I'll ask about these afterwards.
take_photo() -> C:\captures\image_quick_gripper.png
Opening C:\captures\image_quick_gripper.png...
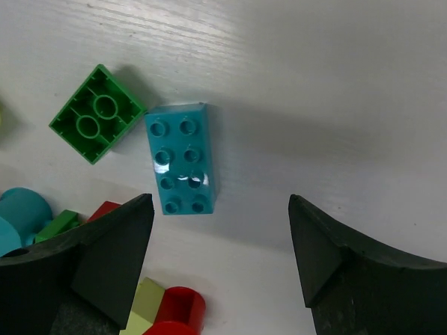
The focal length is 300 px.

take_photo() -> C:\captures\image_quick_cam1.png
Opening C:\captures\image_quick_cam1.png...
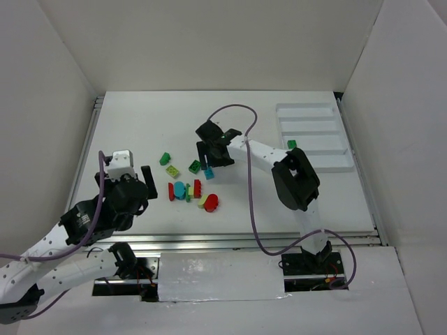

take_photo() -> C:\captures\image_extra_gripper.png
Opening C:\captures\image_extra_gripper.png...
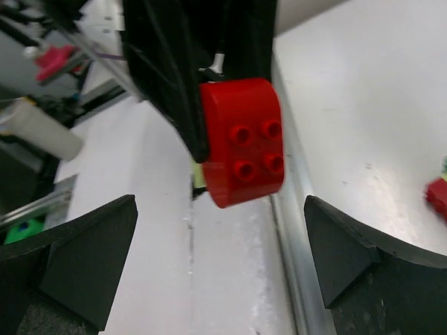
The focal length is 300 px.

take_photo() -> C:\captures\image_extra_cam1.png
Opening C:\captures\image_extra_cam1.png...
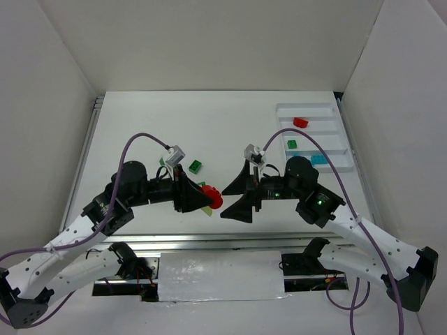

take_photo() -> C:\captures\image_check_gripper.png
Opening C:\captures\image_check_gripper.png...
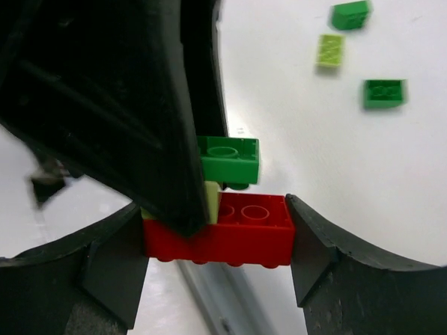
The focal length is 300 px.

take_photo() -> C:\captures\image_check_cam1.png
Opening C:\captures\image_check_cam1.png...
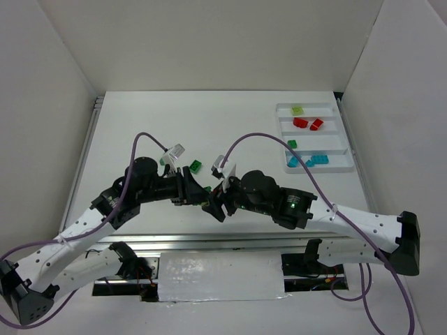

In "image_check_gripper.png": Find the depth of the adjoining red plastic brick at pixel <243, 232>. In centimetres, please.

11.9 cm.

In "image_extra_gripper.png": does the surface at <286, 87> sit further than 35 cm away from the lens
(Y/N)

Y.

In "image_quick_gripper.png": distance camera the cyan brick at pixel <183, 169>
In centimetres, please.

16.6 cm.

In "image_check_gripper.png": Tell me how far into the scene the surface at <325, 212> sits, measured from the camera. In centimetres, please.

35.1 cm.

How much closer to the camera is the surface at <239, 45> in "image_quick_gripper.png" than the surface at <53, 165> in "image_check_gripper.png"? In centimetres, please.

26.8 cm.

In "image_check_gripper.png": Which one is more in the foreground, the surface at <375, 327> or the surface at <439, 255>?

The surface at <375, 327>.

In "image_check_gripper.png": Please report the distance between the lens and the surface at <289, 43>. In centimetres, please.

42.2 cm.

